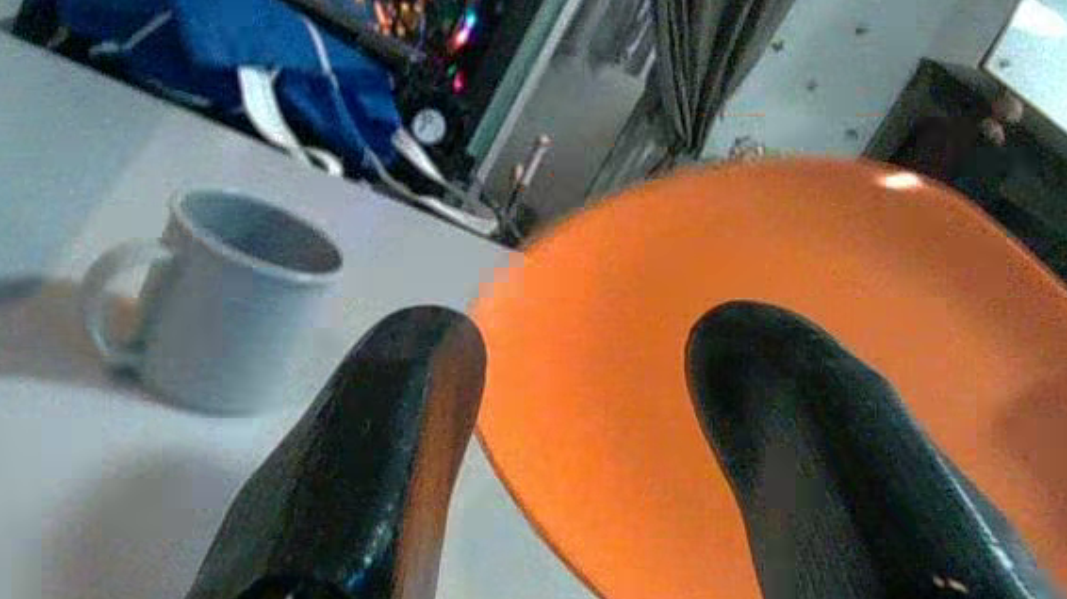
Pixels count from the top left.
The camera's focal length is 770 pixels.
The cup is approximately 92 mm in width.
